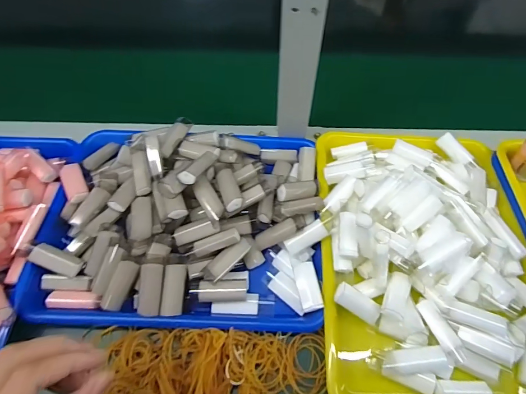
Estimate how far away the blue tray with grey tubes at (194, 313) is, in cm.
41.7
